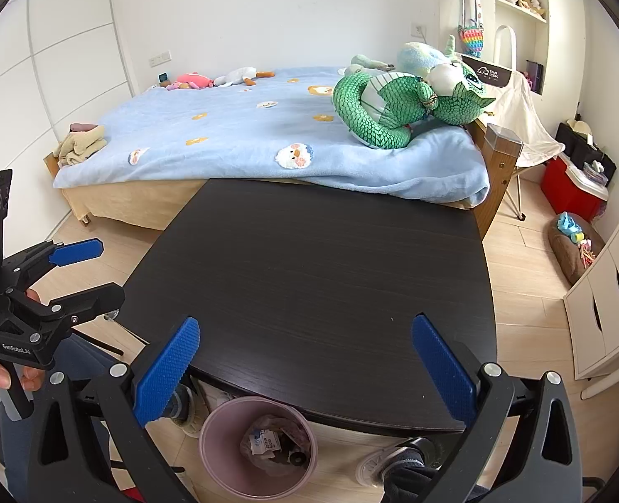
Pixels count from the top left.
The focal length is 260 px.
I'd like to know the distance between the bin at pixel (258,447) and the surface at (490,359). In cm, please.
50.3

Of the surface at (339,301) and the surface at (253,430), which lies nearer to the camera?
surface at (339,301)

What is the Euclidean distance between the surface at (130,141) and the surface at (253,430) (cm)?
112.7

